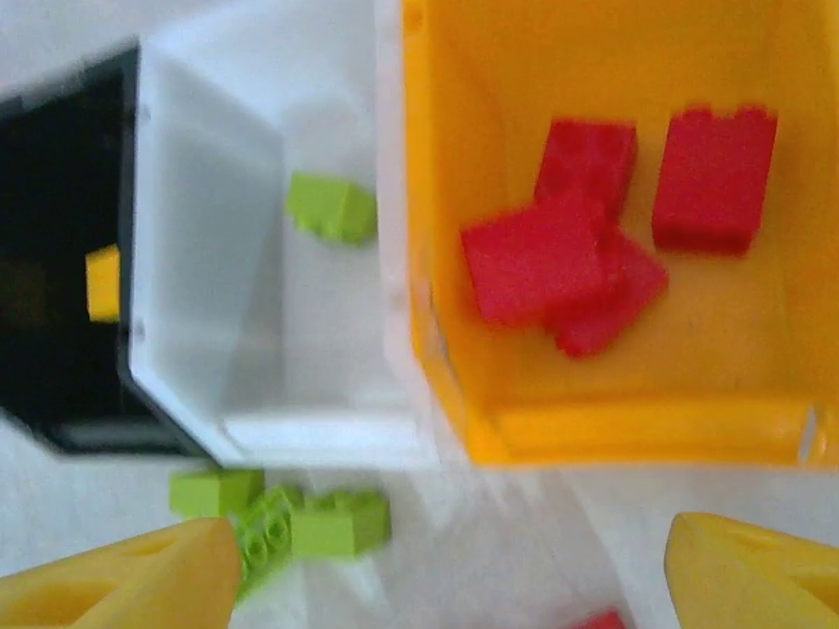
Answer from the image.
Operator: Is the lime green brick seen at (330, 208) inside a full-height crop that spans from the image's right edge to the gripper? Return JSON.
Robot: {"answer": "no"}
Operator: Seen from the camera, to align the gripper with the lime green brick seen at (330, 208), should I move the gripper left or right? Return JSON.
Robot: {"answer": "left"}
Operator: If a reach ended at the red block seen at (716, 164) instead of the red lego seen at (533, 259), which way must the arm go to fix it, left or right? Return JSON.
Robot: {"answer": "left"}
